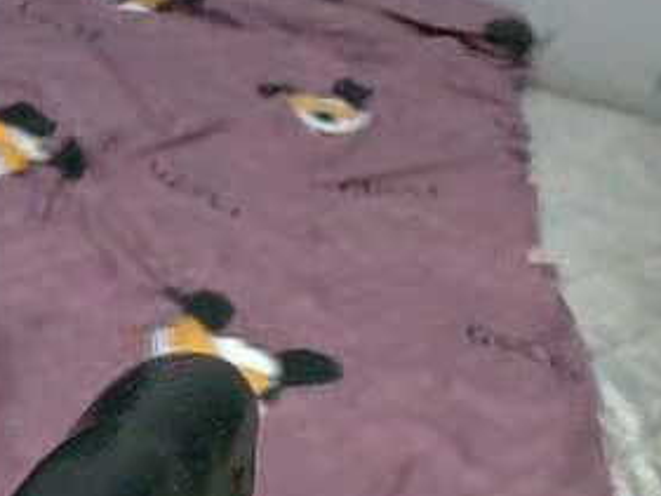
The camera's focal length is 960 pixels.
Operator: Is pixel (288, 248) farther from the camera than pixel (379, 172)? Format: JSON
Robot: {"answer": false}
Operator: please estimate depth for pixel (405, 391)
Measure in inches. Format: JSON
Robot: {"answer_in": 26.9}
Operator: depth from camera for pixel (38, 238)
Measure in inches. Format: JSON
Robot: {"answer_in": 30.2}
